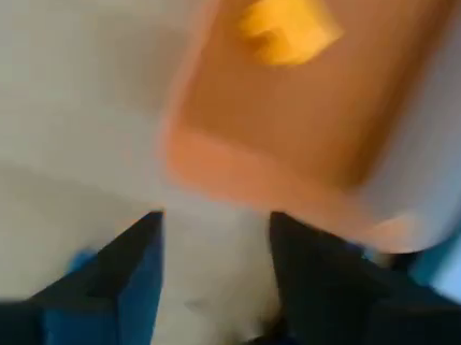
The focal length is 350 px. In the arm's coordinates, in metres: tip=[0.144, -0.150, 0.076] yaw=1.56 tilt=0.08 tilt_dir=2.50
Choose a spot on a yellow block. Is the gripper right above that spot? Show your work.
Yellow block: pixel (289, 19)
Going straight down, the gripper lands at: (192, 156)
Error right in the picture ≈ 0.040 m
Error up in the picture ≈ 0.069 m
Picture right, in the arm's axes = (cos(yaw), sin(yaw)) = (cos(1.56), sin(1.56)) = (0.011, 1.000)
Picture up, in the arm's axes = (-sin(yaw), cos(yaw)) = (-1.000, 0.011)
Move = error right * picture right + error up * picture up = 0.040 * (0.011, 1.000) + 0.069 * (-1.000, 0.011) = (-0.069, 0.041) m
Goal = tip + move = (0.144, -0.150) + (-0.069, 0.041) = (0.075, -0.109) m
Length of the move = sqrt((-0.069)^2 + 0.041^2) = 0.080 m
Lined up (within 0.02 m)? 0.080 >= 0.02, so no
